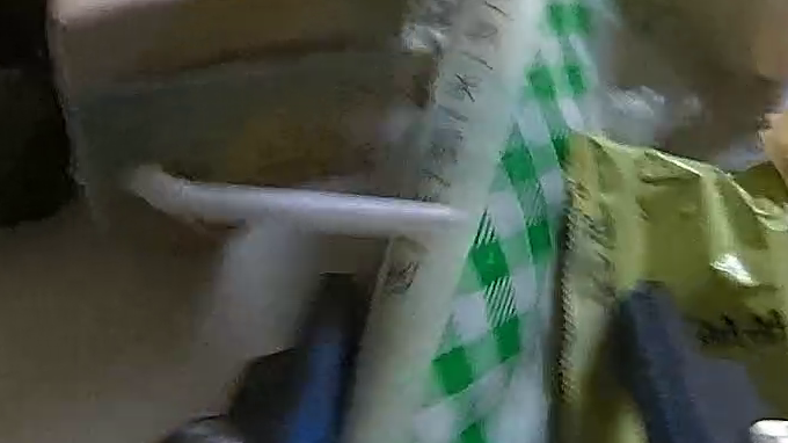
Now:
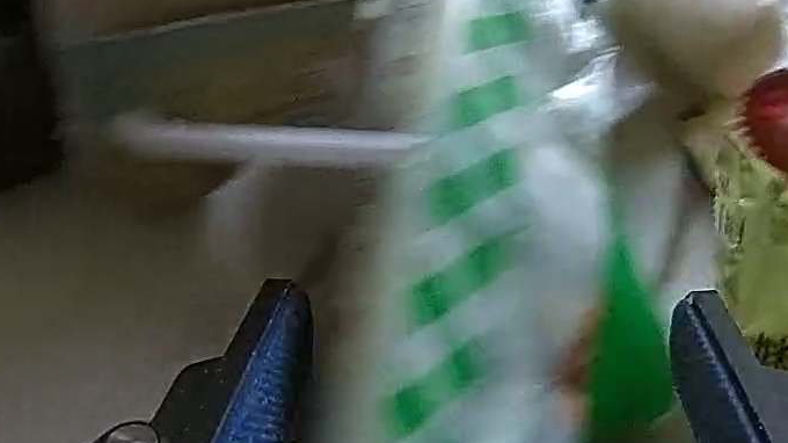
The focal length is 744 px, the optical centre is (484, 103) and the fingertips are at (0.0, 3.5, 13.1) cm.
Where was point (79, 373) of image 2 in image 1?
[92, 411]
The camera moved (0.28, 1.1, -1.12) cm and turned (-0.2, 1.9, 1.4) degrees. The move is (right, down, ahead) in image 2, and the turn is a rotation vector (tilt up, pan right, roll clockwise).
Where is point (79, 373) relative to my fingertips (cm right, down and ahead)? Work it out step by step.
Same point in image 1: (92, 411)
Lens distortion: too large to triangulate
Estimated depth ≈ 15.5 cm
Right of the camera ≈ -10.0 cm
Down from the camera ≈ 6.7 cm
Offset = (right, down, depth) − fingertips = (-10.0, 6.7, 15.5) − (0.0, 3.5, 13.1) = (-10.0, 3.2, 2.4) cm
Would closing now pinch that exact spot? no
